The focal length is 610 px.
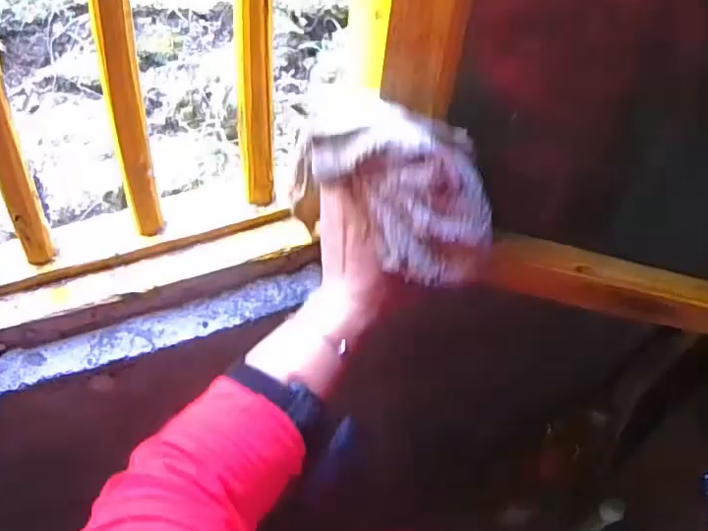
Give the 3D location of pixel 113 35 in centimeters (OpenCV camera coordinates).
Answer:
(-17.1, -15.3, 37.6)

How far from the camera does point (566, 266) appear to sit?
1.631ft

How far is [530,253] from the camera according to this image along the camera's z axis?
1.667 feet

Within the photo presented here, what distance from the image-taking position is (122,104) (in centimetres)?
42.0

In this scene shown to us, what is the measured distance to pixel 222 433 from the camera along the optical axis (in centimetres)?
34.6

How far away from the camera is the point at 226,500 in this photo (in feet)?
1.082

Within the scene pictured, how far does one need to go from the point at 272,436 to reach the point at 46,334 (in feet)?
0.825

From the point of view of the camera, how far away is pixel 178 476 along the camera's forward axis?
1.059 feet

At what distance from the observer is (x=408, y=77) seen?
15.61 inches

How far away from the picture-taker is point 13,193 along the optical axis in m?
0.424

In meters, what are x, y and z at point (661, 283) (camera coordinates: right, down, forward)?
(0.264, 0.022, 0.476)

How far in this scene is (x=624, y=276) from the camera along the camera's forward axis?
48.6 centimetres

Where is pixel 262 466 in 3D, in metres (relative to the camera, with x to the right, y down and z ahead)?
(-0.057, 0.124, 0.354)
